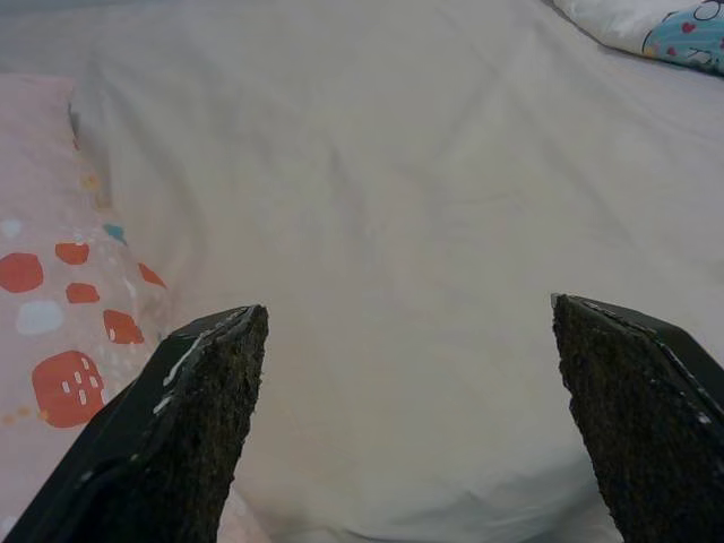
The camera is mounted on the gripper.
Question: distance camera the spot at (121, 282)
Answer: The camera is 33.3 cm from the spot at (121, 282).

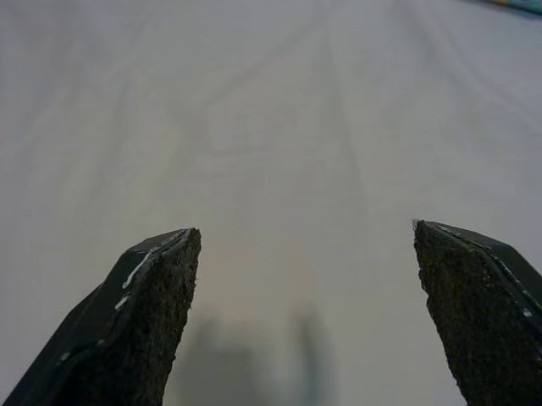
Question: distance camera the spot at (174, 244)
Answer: The camera is 8.8 cm from the spot at (174, 244).

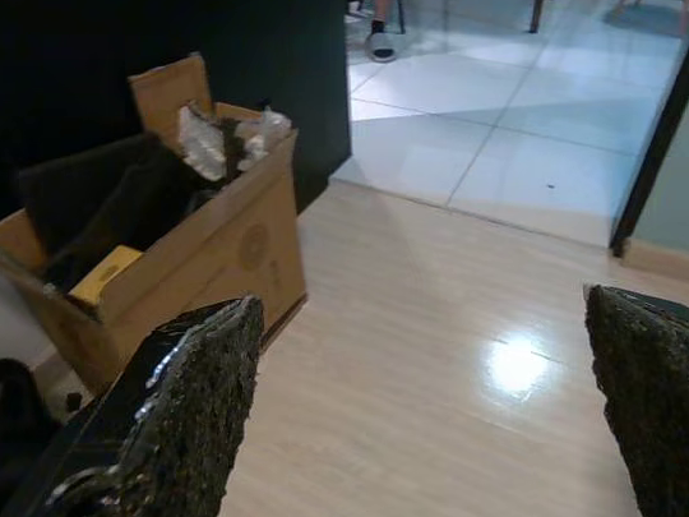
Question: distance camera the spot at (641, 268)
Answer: The camera is 115.4 cm from the spot at (641, 268).

